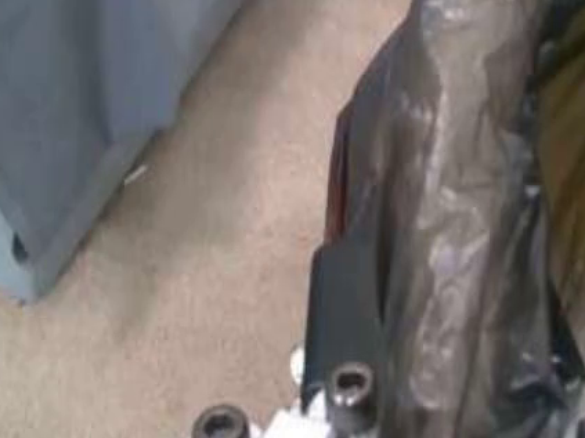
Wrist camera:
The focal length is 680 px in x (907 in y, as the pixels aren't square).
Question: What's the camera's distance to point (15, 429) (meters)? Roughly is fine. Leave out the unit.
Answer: 0.43

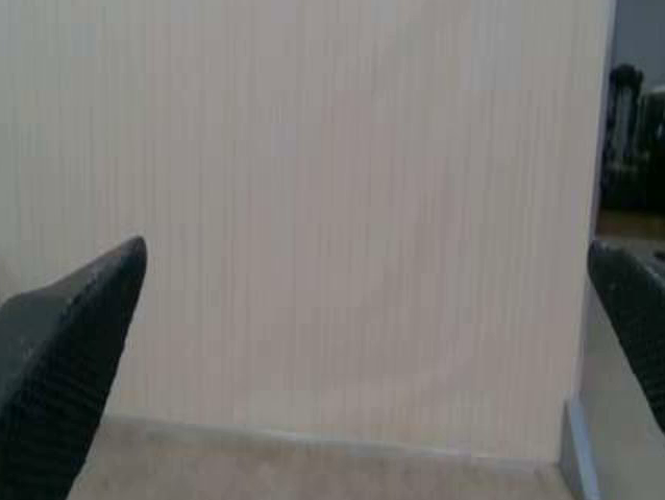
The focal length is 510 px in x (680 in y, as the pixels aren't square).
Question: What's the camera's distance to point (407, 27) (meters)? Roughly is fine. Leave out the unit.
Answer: 0.90

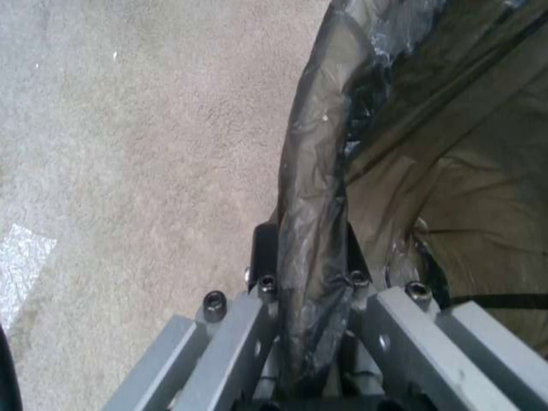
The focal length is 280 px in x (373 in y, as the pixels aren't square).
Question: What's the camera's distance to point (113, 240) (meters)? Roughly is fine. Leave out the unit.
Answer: 0.29

